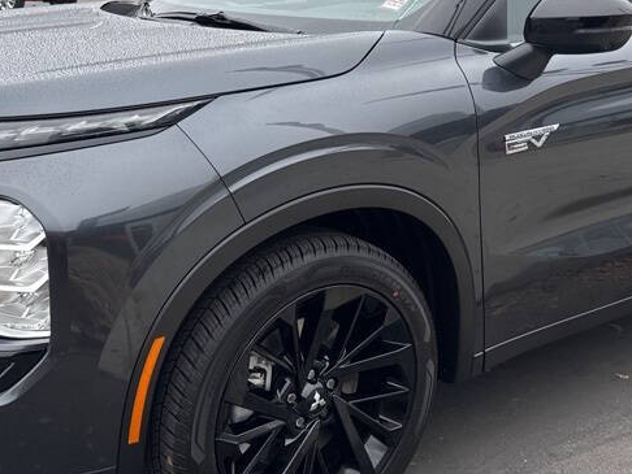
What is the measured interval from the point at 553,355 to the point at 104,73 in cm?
233

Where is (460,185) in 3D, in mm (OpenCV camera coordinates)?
(391, -141, 2630)

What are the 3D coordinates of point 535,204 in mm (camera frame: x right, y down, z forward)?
(633, -95, 2820)

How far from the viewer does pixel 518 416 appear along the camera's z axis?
341 centimetres

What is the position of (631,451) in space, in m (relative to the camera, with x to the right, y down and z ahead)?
(1.01, 0.68, 3.20)

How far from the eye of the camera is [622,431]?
3314 mm

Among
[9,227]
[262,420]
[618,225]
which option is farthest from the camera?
[618,225]

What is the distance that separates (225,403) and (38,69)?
912 mm

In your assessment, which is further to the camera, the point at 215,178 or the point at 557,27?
the point at 557,27

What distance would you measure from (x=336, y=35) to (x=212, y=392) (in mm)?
999

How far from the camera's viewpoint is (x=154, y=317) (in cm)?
215

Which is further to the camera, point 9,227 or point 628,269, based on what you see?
point 628,269

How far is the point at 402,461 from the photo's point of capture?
277cm

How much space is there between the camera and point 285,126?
2.30 metres

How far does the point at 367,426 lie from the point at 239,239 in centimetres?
75

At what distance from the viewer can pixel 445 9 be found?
273cm

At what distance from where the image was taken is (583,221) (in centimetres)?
297

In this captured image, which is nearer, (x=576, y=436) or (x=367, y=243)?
(x=367, y=243)

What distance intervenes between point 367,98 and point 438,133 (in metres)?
0.23

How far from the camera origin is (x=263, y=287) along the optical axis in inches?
90.8

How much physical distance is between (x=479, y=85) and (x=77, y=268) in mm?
1221

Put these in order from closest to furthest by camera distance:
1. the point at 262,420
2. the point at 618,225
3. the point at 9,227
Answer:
the point at 9,227, the point at 262,420, the point at 618,225

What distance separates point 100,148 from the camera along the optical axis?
2109 mm
